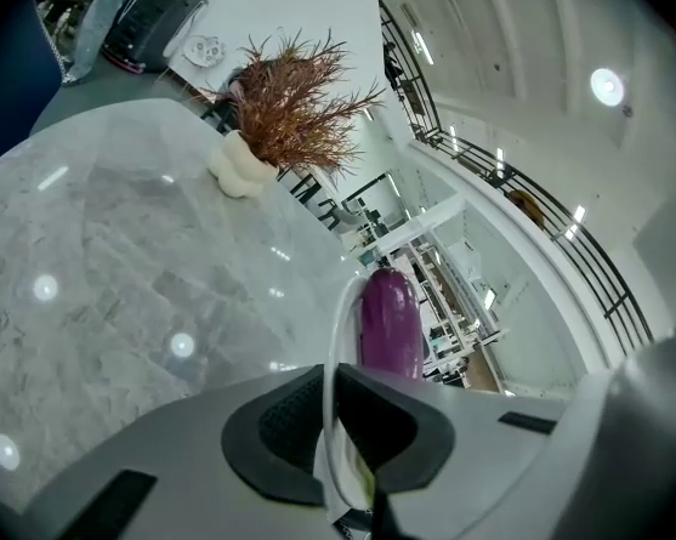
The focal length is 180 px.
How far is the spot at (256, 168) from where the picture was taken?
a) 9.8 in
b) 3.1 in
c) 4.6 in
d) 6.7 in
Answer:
a)
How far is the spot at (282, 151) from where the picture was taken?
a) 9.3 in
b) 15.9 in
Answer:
a)
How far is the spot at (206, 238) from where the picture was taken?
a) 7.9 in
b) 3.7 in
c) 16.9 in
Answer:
a)
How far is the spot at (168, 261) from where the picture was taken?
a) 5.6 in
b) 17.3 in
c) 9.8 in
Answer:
a)
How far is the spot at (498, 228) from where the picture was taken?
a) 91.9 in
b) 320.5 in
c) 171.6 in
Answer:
a)
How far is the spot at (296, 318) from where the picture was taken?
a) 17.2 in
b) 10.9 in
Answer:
b)
